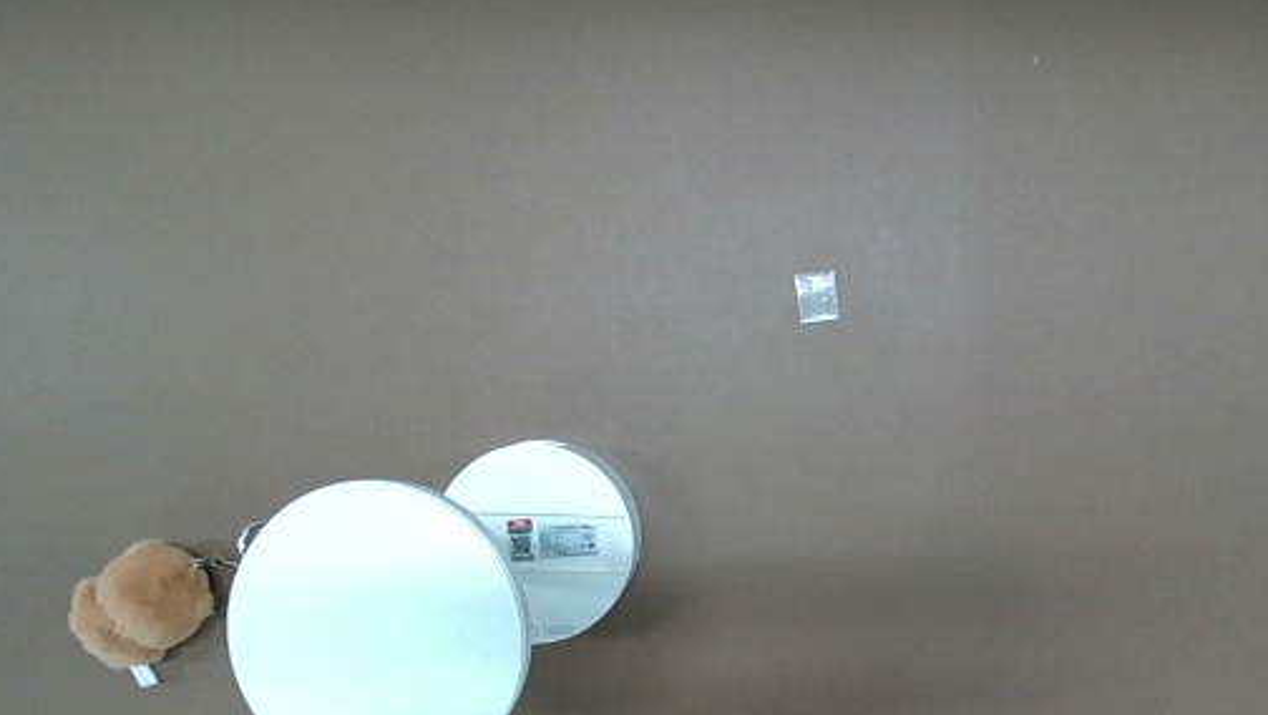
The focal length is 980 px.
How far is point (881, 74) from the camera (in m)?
0.587
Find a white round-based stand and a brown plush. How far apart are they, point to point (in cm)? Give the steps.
White round-based stand: at (559, 514), depth ≈ 57.0 cm
Brown plush: at (152, 597), depth ≈ 56.0 cm
Offset across the image ≈ 24.0 cm
Depth offset = 57.0 − 56.0 = 1.0 cm
Straight-line distance = √(offset across the image² + depth offset²) = √(24.0² + 1.0²) = 24.0 cm
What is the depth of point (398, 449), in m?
0.596
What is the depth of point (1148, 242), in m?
0.590
